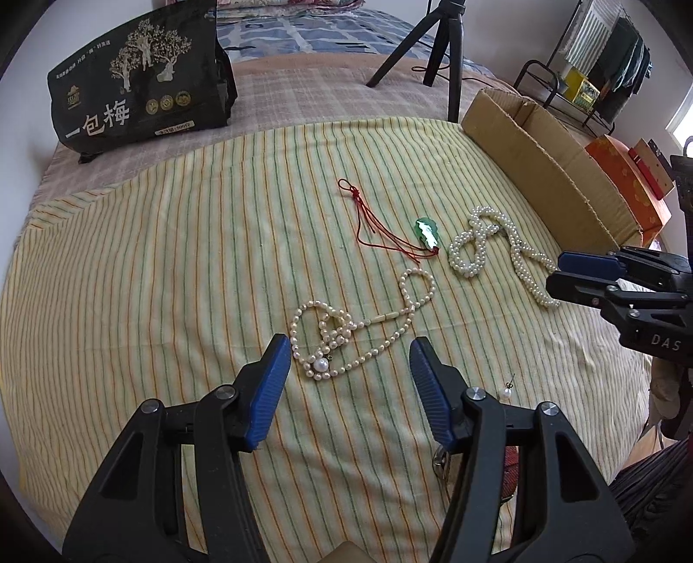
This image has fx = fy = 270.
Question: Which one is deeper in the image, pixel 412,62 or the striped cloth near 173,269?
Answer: pixel 412,62

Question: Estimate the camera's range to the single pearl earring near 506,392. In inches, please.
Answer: 5.7

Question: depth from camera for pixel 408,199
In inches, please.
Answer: 8.2

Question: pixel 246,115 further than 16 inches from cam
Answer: no

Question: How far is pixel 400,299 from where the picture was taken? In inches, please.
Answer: 6.6

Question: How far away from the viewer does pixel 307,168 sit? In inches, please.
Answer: 8.1

